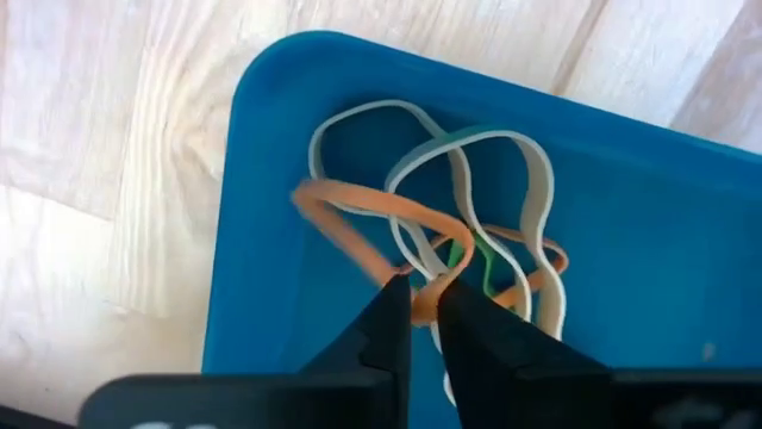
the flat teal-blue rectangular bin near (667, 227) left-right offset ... right: 0.102 metres
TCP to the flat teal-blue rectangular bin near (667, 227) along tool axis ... 0.045 metres
